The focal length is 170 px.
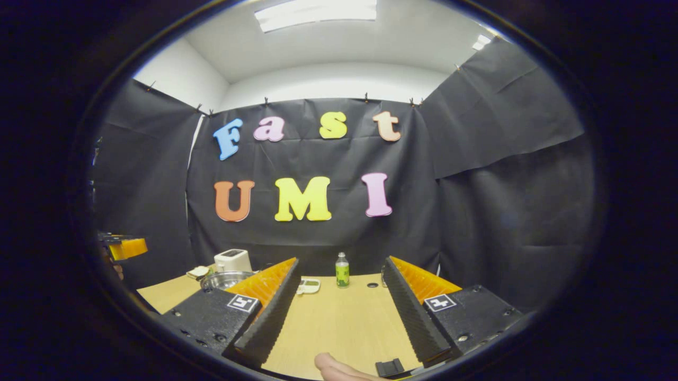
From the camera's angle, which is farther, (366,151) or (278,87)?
(278,87)

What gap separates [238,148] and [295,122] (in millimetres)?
481

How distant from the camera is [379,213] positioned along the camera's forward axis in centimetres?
105.3

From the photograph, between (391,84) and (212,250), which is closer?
(212,250)

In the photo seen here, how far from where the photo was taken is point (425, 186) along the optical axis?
1068mm

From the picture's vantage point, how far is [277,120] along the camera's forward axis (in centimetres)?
112.4

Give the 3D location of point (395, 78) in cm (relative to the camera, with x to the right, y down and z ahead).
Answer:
(65.8, -156.5, 149.9)

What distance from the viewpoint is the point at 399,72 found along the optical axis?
150.0 centimetres

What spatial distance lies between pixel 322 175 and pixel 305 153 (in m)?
0.21

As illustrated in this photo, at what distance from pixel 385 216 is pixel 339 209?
29.8cm

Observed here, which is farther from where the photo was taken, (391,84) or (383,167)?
(391,84)

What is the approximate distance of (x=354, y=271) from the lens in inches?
38.62

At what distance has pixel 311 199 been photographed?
1.07 metres

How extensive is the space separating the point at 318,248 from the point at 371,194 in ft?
1.67

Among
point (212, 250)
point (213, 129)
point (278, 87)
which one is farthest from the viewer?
point (278, 87)

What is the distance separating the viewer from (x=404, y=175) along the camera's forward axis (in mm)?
1100

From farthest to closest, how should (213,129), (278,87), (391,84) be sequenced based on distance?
(391,84) → (278,87) → (213,129)

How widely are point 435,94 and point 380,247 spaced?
1.36 meters

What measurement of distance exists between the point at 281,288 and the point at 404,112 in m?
1.51

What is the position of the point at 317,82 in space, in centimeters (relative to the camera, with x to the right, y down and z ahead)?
(-23.9, -128.8, 137.0)

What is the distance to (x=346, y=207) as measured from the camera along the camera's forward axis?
1.06 meters

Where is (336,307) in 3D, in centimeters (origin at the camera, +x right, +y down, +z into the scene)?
(-1.7, 49.7, 52.8)

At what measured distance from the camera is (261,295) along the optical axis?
8.3 cm
